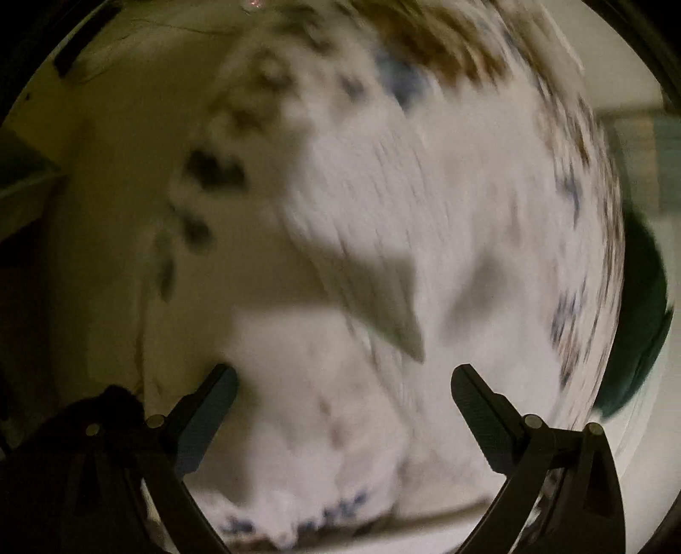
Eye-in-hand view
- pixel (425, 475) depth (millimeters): 138
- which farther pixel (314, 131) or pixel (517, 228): pixel (517, 228)
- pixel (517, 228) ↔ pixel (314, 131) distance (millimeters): 129
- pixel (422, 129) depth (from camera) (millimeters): 106
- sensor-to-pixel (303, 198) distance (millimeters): 92
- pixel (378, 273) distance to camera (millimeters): 106
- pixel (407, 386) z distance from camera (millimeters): 114
